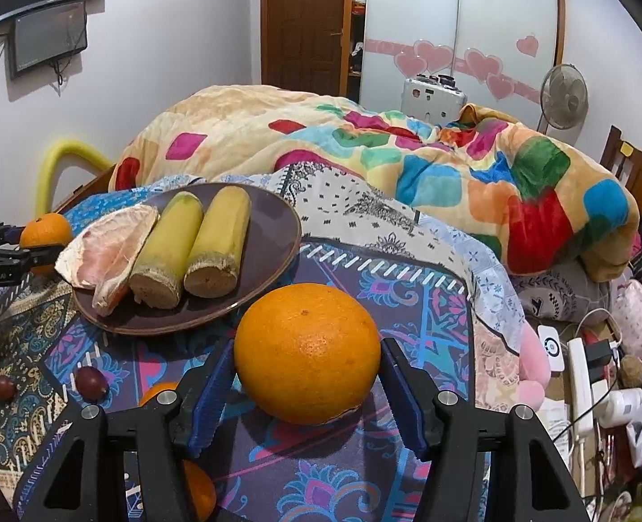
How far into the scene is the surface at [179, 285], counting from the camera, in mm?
Approx. 148 mm

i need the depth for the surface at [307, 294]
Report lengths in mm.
Approx. 114 mm

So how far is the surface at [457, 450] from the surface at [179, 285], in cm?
Approx. 15.6 cm

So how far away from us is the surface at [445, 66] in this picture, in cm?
Approx. 136.0 cm

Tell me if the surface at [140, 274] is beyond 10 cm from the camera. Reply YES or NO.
YES

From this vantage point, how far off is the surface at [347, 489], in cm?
Approx. 9.3 cm

